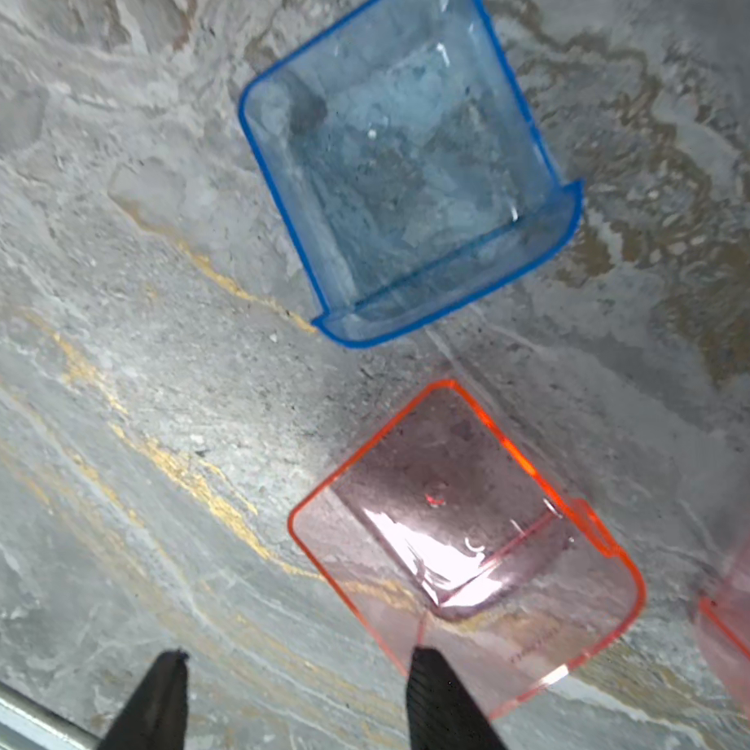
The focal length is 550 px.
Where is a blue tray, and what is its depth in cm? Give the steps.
Pixel: (427, 204)
Edges: (328, 29), (472, 300)
Size in pixels = sqrt((472 - 328)^2 + (300 - 29)^2) = 307 px
Physical size: about 7.0 cm
Depth = focal length * physical size / size in pixels = 550 * 7.0 / 307 = 12.5 cm
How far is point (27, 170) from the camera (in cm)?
15.4
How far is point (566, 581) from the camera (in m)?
0.144
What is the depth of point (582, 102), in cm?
12.3
